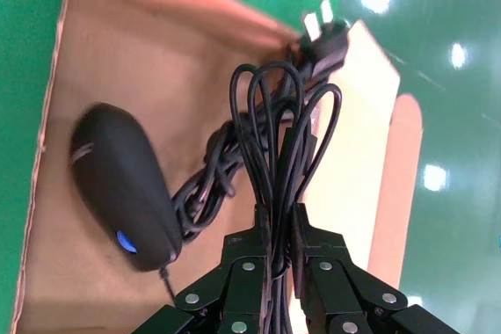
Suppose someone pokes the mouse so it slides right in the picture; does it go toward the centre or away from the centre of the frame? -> Toward the centre.
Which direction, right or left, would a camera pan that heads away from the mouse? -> Right.
